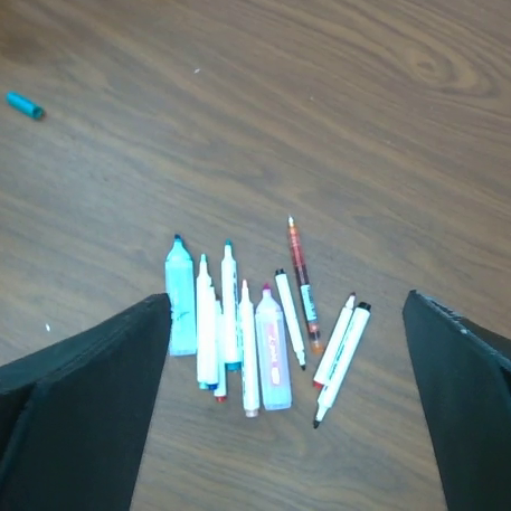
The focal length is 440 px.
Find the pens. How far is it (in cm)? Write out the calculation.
Pixel: (247, 343)
Endpoints: (245, 279), (252, 417)
Span in pixels = √((252 − 245)² + (417 − 279)²) = 138 px
Real span ≈ 11.3 cm
Distance from the camera = focal length × real span / span in pixels = 440 × 11.3 / 138 = 36.0 cm
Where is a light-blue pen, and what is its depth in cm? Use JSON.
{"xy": [182, 294], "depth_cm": 36.7}
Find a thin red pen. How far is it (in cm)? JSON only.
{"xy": [300, 270], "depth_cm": 38.3}
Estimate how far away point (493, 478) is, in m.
0.086
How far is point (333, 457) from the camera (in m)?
0.362
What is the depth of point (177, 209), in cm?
39.5
